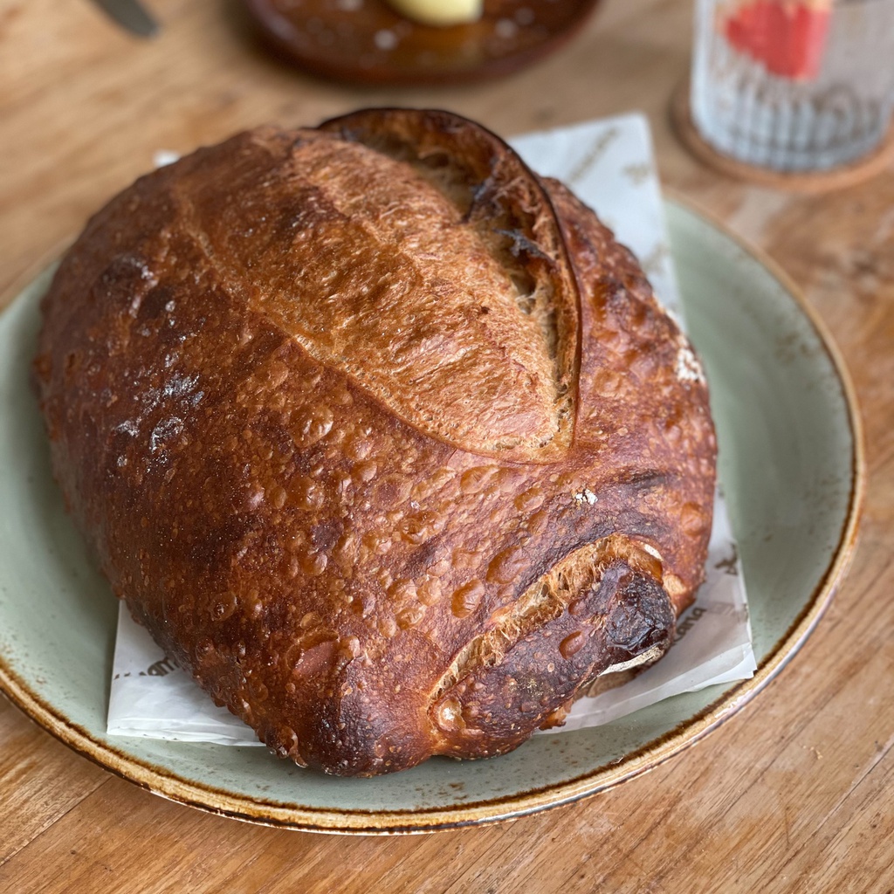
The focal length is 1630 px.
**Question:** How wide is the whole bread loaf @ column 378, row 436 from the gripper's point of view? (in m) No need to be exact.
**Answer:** 0.20 metres

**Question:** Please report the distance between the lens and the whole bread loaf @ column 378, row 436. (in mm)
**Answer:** 446 millimetres

